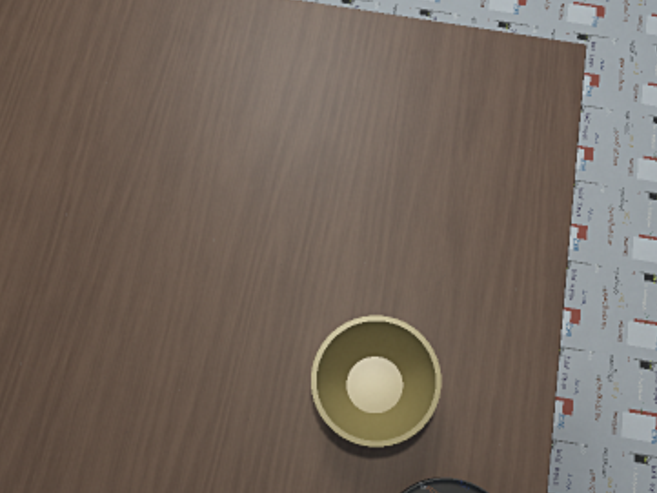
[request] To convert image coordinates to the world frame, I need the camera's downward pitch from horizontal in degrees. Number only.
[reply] 72
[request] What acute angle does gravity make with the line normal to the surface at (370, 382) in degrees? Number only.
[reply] 0
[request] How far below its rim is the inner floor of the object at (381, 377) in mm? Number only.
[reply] 46
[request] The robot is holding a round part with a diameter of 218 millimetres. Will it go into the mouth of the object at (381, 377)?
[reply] No
